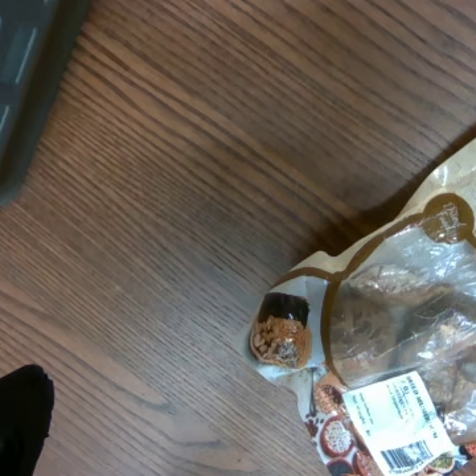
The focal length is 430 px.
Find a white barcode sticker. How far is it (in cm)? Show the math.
Position in the image: (398, 425)
Edges: (364, 440), (433, 406)
Size in pixels = √((433 - 364)² + (440 - 406)²) = 77 px
True size ≈ 3.8 cm
Distance = focal length × true size / size in pixels = 430 × 3.8 / 77 = 21.2 cm
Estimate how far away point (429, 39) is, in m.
0.197
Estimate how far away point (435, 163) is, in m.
0.208
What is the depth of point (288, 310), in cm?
19.9
